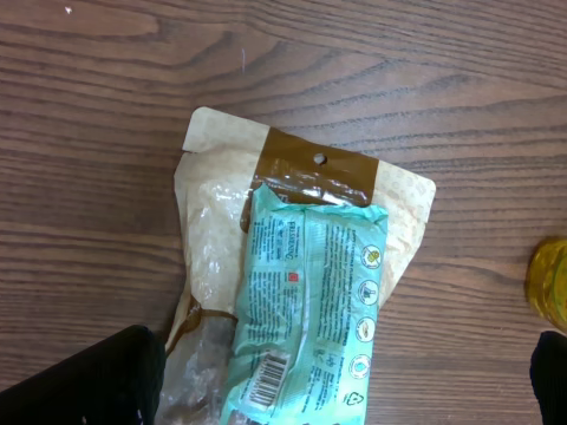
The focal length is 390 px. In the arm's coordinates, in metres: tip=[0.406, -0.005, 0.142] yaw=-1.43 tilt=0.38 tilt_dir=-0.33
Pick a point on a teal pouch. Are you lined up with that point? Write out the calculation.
Teal pouch: at (315, 243)
Spot straight below the gripper: (304, 253)
Gap right in the image ≈ 0.006 m
Gap up in the image ≈ 0.004 m
Image right, in the arm's axes = (cos(yaw), sin(yaw)) = (cos(-1.43), sin(-1.43)) = (0.140, -0.990)
Image up, in the arm's axes = (-sin(yaw), cos(yaw)) = (0.990, 0.140)
Move = gap right × image right + gap up × image up = 0.006 × (0.140, -0.990) + 0.004 × (0.990, 0.140) = (0.005, -0.005) m
Goal = tip + move = (0.406, -0.005) + (0.005, -0.005) = (0.411, -0.010) m
Length of the move = √(0.005² + (-0.005)²) = 0.007 m
Lined up (within 0.02 m)? 0.007 < 0.02, so yes
